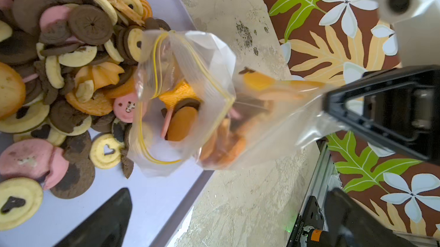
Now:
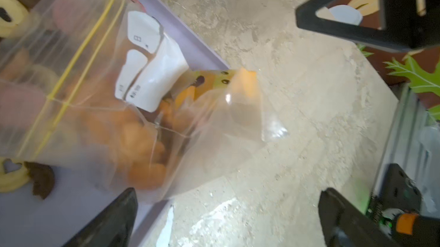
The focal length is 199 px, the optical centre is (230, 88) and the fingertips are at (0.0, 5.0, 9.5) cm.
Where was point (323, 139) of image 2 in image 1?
[279, 170]
